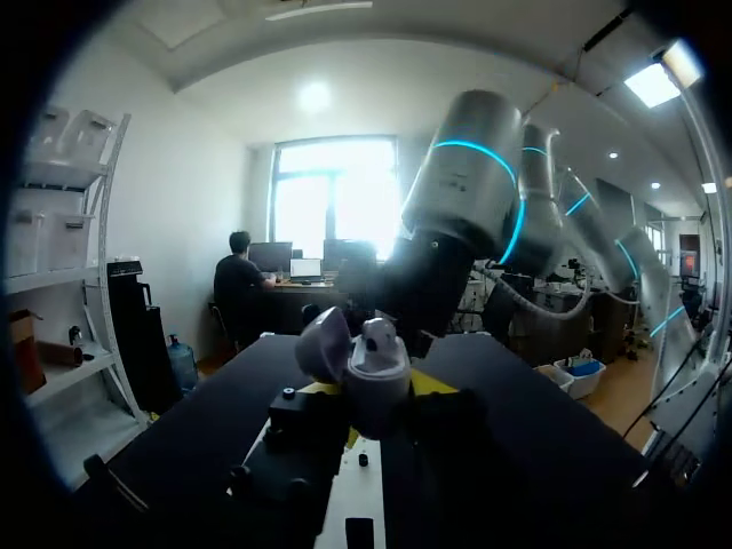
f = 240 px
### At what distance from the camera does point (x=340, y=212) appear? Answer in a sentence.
Looking through the camera, point (x=340, y=212) is about 2.88 meters away.

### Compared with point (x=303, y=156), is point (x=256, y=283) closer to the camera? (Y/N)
Y

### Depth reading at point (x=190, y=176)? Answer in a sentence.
The camera depth at point (x=190, y=176) is 1.63 meters.

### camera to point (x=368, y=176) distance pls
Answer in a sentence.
Seen from the camera, point (x=368, y=176) lies at a depth of 2.81 meters.

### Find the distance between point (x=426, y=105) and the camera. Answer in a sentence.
Point (x=426, y=105) is at a depth of 2.05 meters.

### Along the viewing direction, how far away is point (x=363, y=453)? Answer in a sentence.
Along the camera's viewing axis, point (x=363, y=453) is 0.23 meters out.

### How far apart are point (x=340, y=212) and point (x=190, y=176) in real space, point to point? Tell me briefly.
Straight-line distance, point (x=340, y=212) to point (x=190, y=176): 1.83 meters.

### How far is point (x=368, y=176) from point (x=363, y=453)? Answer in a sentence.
The distance from point (x=368, y=176) to point (x=363, y=453) is 2.98 meters.

